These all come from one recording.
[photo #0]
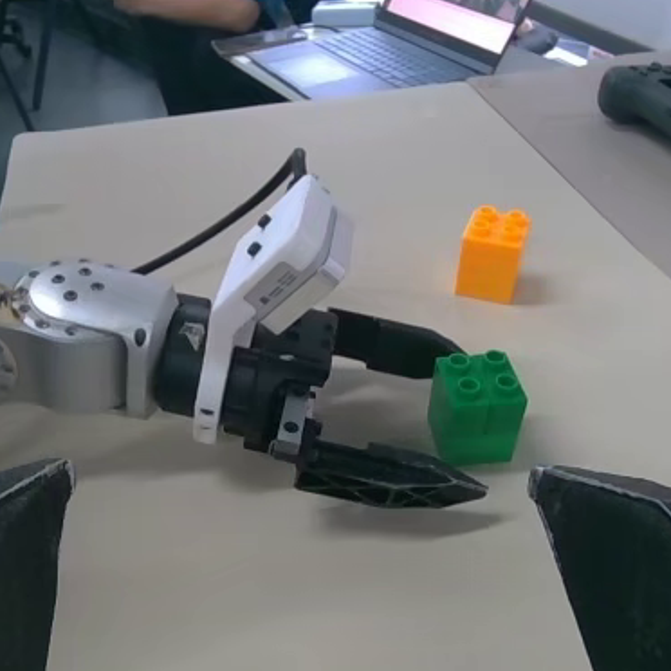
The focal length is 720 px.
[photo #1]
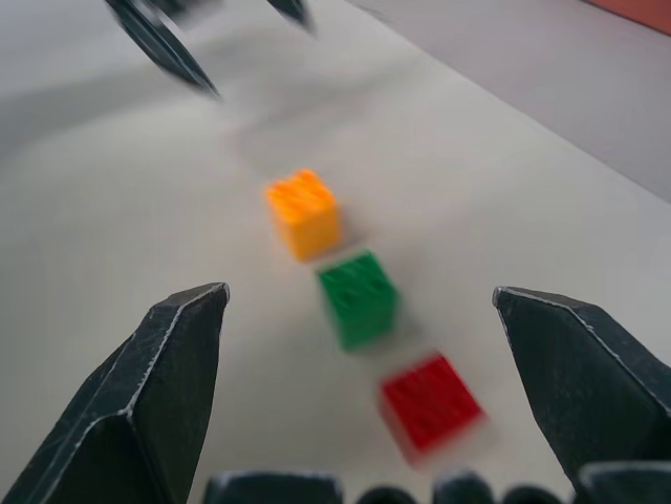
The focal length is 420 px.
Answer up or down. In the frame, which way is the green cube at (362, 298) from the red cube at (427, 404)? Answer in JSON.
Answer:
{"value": "up"}
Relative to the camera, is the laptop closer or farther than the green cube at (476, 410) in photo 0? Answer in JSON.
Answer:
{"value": "farther"}
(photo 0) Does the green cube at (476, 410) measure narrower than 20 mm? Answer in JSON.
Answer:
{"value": false}
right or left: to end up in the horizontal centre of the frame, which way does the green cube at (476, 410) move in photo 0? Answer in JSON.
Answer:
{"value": "left"}
